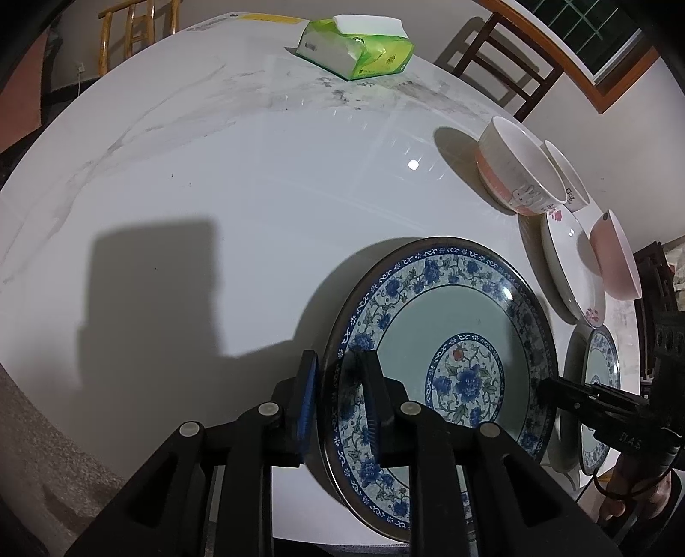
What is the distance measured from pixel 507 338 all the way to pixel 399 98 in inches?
11.32

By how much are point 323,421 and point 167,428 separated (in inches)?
3.23

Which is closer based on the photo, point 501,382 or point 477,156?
point 501,382

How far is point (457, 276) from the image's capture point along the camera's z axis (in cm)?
16.3

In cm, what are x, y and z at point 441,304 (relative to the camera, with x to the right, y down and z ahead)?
(6.2, 0.8, 15.7)

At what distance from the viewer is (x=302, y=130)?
18.6 centimetres

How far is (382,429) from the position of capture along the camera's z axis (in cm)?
7.2

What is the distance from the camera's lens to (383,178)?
0.625 ft

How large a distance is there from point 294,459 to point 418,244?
129mm

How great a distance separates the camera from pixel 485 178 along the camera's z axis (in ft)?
0.700

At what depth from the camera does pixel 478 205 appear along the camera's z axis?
0.219m

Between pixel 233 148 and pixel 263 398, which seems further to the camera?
pixel 233 148

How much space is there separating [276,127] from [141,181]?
115mm

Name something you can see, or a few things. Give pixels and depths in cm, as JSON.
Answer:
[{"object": "table", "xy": [214, 172], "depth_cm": 15.2}, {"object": "blue floral plate", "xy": [428, 317], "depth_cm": 15.2}]

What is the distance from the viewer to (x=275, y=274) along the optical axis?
142 mm

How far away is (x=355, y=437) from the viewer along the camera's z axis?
11.3 cm

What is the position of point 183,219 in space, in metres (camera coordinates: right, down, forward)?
(-0.097, -0.044, 0.136)

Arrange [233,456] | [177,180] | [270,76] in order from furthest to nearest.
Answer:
[270,76], [177,180], [233,456]
